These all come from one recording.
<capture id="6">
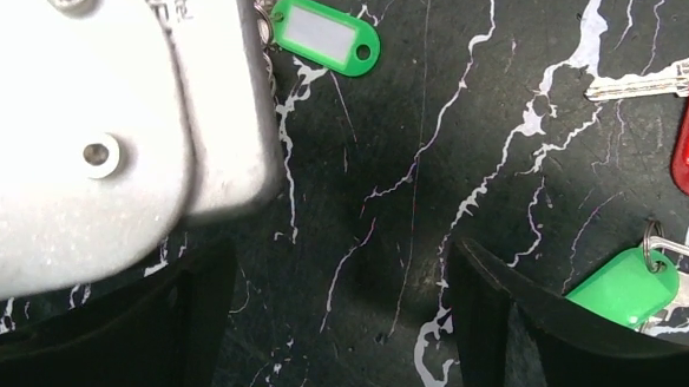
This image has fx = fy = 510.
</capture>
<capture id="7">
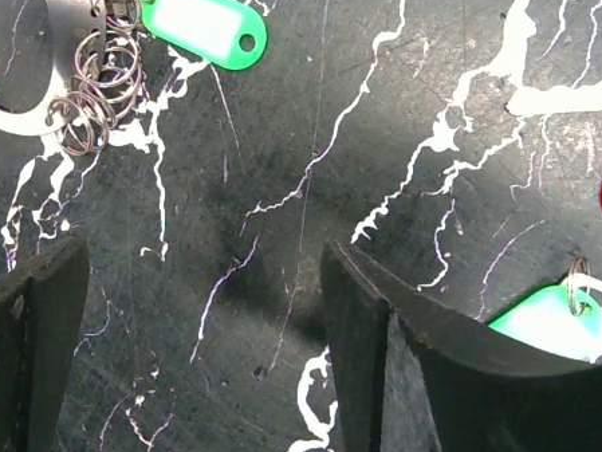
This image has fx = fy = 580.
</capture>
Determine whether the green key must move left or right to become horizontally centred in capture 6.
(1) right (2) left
2
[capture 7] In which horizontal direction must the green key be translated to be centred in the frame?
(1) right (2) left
1
